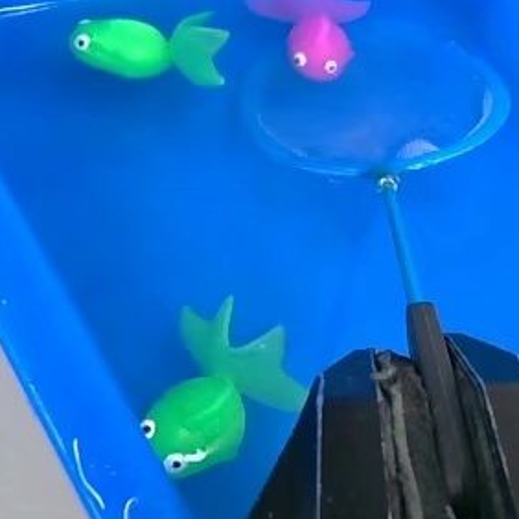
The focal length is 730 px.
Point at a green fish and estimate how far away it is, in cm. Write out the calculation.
Pixel: (192, 426)
Edge pixels: (154, 405), (282, 355)
Size in pixels = √((282 − 154)² + (405 − 355)²) = 137 px
Physical size ≈ 2.9 cm
Depth = focal length × physical size / size in pixels = 730 × 2.9 / 137 = 15.5 cm
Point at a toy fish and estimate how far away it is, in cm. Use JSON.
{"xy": [319, 43], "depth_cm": 19.5}
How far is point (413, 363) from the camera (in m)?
0.086
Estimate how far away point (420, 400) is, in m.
0.078
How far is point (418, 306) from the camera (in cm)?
9.6
